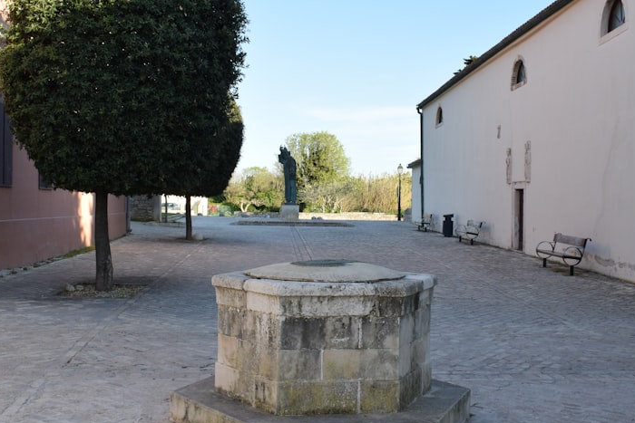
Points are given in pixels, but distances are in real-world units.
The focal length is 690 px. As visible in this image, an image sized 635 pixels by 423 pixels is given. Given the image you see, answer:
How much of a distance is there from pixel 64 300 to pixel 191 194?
12535 millimetres

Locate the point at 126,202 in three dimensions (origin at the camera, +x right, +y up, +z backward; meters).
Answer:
(-6.95, 0.33, -25.16)

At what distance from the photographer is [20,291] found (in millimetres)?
11376

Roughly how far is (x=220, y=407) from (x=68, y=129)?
22.5 ft

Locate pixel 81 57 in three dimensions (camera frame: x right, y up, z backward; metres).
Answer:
(-3.39, 2.21, -9.96)

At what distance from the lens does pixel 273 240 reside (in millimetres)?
24673

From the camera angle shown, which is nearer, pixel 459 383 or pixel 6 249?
pixel 459 383

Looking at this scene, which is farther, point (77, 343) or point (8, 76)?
point (8, 76)

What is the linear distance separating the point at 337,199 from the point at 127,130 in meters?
49.5

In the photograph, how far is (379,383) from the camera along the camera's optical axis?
14.6ft

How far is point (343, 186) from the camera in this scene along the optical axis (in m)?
60.6

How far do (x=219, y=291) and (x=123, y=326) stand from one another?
4.31 metres

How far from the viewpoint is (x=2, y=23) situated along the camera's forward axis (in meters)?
13.6

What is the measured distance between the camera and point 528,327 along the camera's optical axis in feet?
30.0

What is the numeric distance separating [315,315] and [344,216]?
44951 mm

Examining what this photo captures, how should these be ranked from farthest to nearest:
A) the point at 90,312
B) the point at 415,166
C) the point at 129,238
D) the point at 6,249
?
the point at 415,166
the point at 129,238
the point at 6,249
the point at 90,312

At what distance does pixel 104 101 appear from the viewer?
1012 centimetres

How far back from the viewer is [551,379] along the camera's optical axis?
6.42 m

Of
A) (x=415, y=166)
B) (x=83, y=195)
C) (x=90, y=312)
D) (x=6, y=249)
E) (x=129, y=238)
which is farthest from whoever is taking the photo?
(x=415, y=166)

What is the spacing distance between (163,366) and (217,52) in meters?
5.82

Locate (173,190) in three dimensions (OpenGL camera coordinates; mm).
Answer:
(-2604, 376, -12541)

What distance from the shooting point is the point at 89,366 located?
6.51 meters

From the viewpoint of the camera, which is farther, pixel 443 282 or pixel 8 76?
pixel 443 282
